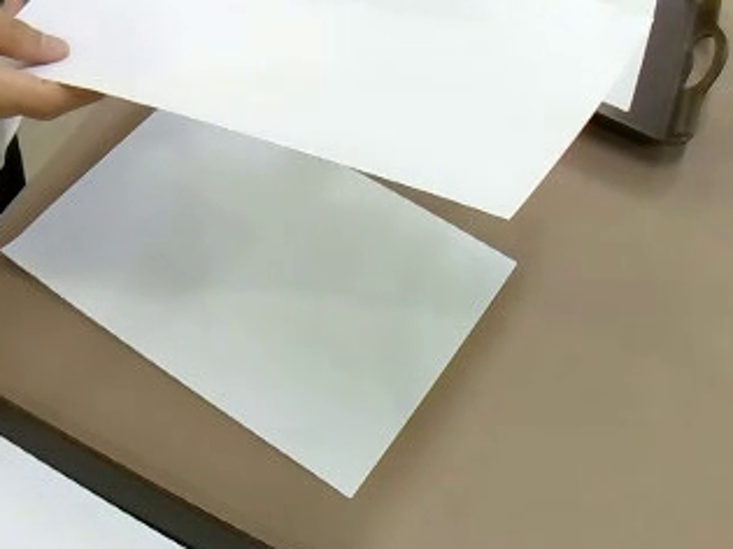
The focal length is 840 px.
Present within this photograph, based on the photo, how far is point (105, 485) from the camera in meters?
0.456

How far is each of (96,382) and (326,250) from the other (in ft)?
0.592

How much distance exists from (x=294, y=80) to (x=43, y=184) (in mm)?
262

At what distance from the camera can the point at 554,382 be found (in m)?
0.543

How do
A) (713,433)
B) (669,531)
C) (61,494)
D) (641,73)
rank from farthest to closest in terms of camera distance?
1. (641,73)
2. (713,433)
3. (669,531)
4. (61,494)

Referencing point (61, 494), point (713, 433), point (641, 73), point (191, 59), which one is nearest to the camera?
point (191, 59)

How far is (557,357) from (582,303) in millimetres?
51

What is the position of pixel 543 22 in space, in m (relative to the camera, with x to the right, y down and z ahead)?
(0.103, -0.146, 0.464)

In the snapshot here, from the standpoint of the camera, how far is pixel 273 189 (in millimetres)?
602

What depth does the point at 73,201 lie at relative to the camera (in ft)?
1.897

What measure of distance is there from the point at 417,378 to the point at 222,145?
0.763 ft

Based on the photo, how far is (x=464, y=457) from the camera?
1.657ft

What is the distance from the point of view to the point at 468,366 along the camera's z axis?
21.30 inches

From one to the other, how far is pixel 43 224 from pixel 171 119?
133 millimetres

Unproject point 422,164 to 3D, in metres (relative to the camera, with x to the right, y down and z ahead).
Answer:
(0.027, -0.053, 0.400)

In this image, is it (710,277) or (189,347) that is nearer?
(189,347)

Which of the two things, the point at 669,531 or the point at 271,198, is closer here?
the point at 669,531

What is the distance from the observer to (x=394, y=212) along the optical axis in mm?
604

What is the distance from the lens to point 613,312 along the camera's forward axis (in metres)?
0.580

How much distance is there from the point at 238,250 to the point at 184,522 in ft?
0.645

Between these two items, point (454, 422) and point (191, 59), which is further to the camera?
point (454, 422)

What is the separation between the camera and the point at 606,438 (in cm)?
52.5

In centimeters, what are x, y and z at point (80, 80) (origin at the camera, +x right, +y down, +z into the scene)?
(-14.5, -10.3, 41.0)
